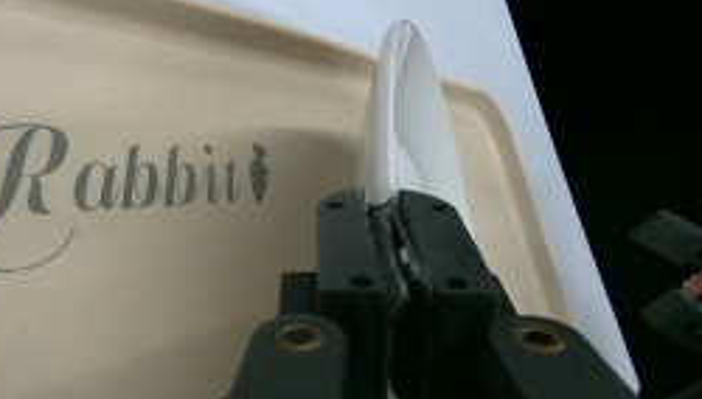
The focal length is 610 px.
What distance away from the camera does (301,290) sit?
96 mm

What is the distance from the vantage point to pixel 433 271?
0.286ft

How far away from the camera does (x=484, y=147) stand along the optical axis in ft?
1.372

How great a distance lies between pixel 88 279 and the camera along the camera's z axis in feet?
0.465

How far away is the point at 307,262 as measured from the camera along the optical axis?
21.9 centimetres

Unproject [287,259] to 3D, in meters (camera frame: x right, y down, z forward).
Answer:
(-0.022, 0.021, 0.210)

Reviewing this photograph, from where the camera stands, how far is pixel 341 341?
0.071m

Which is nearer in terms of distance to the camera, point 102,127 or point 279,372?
point 279,372

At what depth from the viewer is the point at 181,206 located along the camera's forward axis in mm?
174

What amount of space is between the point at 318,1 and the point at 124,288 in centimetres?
17.7

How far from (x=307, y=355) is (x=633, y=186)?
1.107 m

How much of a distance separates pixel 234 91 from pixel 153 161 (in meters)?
0.051

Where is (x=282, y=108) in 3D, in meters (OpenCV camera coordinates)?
(-0.026, -0.035, 0.232)

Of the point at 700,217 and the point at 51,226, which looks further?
the point at 700,217

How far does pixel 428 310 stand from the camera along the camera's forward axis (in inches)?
3.28

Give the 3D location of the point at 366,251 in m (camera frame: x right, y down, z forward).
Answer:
(0.002, 0.008, 0.094)

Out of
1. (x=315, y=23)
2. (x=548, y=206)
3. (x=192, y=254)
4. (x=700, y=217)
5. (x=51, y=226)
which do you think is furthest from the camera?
(x=700, y=217)

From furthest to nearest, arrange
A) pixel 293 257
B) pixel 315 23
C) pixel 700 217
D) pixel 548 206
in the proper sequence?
1. pixel 700 217
2. pixel 548 206
3. pixel 315 23
4. pixel 293 257

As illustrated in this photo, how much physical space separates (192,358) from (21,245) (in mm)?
55

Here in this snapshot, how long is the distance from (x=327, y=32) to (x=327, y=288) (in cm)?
21.6

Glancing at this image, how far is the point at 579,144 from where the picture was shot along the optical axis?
1.096 m

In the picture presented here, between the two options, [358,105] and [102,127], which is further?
[358,105]

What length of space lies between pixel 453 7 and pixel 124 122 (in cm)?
34.9
